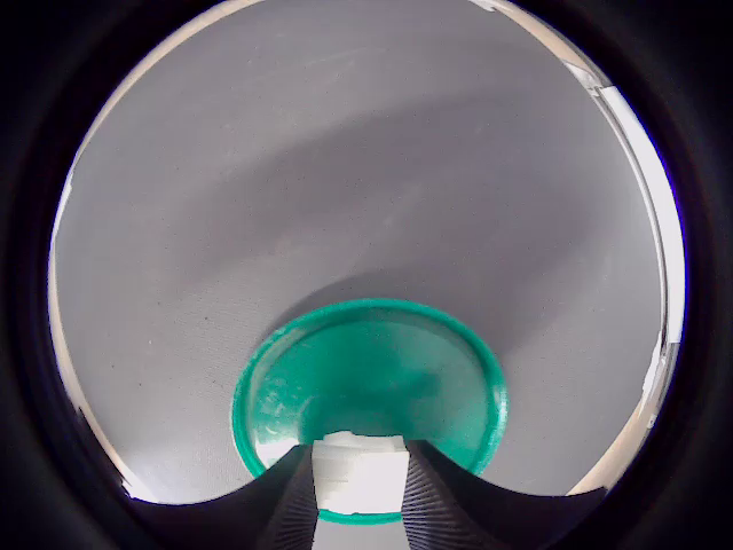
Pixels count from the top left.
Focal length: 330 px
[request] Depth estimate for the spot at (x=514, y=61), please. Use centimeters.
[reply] 10.6 centimetres, roughly.
